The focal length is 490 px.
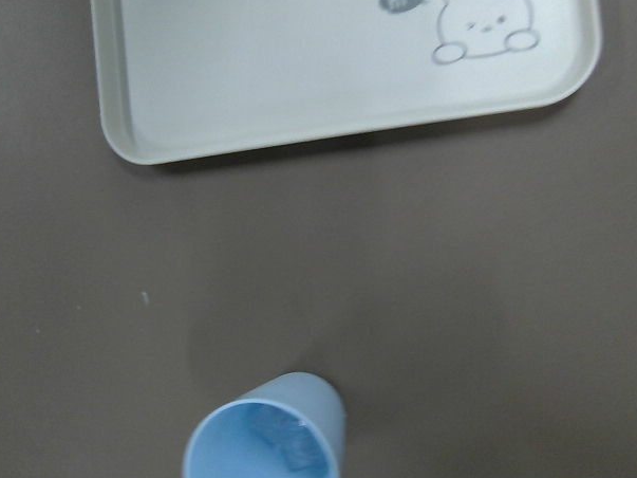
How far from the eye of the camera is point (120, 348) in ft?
1.12

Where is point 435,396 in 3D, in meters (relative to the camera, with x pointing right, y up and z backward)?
(0.072, -0.096, -0.299)

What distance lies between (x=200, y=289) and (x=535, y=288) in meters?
0.21

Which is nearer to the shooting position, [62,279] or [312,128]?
[312,128]

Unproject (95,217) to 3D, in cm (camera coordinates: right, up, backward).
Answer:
(-15.6, 1.5, -34.5)

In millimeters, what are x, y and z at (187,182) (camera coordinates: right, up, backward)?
(-88, 38, -330)

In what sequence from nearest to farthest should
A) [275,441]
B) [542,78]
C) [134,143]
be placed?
[542,78]
[275,441]
[134,143]

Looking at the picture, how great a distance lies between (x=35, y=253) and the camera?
0.35 meters

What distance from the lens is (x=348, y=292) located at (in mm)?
309

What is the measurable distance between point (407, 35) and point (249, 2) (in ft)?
0.35

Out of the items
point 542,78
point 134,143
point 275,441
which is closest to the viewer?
point 542,78

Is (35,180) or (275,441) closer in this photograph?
(275,441)

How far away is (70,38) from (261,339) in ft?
0.83

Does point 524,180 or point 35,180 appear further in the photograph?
point 35,180

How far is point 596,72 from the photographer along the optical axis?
27.7 cm

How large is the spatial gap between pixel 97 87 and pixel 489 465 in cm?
35.7

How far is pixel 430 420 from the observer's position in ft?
0.98

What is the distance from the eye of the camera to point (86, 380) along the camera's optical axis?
1.142ft

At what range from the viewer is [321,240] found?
1.023ft

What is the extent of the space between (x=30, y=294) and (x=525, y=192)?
1.131ft

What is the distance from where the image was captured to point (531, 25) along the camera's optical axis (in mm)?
282

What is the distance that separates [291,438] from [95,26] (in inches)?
11.80

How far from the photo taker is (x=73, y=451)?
13.81 inches
